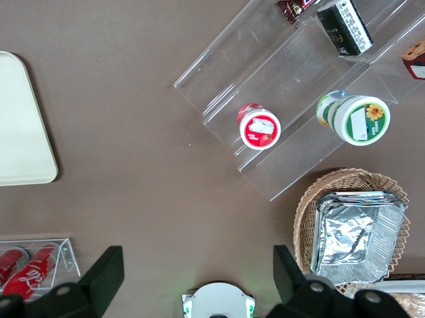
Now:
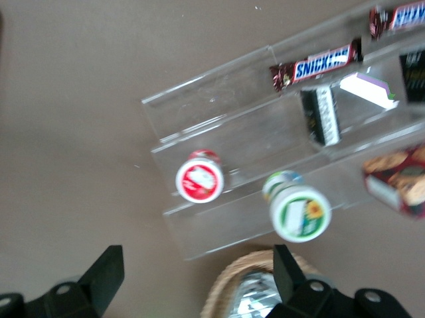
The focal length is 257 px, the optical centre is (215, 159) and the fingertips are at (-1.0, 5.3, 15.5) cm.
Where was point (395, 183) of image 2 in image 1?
out of view
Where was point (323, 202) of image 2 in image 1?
[380, 102]
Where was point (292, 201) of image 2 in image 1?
[352, 112]
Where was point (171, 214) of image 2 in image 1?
[244, 168]
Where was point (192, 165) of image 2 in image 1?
[250, 119]
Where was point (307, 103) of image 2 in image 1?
[329, 21]
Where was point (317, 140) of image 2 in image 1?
[348, 53]
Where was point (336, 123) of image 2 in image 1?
[364, 28]
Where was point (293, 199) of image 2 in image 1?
[353, 109]
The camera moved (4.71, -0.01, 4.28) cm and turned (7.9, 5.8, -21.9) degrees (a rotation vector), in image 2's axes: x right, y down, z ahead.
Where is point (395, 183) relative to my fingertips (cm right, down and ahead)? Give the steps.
In image 1: out of view, so can't triangulate
Depth ≈ 26.0 cm
Right of the camera ≈ 18.5 cm
Down from the camera ≈ 2.5 cm
From the fingertips = (right, down, depth) − fingertips = (18.5, 2.5, 26.0) − (-1.0, 5.3, 15.5) = (19.5, -2.8, 10.5) cm
Between the fingers? no
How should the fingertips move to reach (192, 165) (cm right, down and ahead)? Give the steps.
In image 1: (250, 119)
Lens distortion: small
Corrected for the turn = (250, 119) rotated by (-7.9, -5.8, 21.9) degrees = (230, 165)
Disparity in x = 230 − 192 = 38 px
Pixels from centre = 230 − 215 = 15 px
Depth = (focal length × move right − pixels from centre × move ahead) / disparity = (257 × 4.71 − 15 × 4.28) / 38 = (1210.47 − 64.2) / 38 = 1146.27 / 38 = 30.2 cm
Right of the camera = (x − centre x) × depth / focal length = (192 − 215) × 30.2 / 257 = -2.7 cm
Down from the camera = (y − centre y) × depth / focal length = (165 − 159) × 30.2 / 257 = 0.7 cm
From the fingertips = (right, down, depth) − fingertips = (-2.7, 0.7, 30.2) − (-1.0, 5.3, 15.5) = (-1.7, -4.6, 14.7) cm
Between the fingers? no
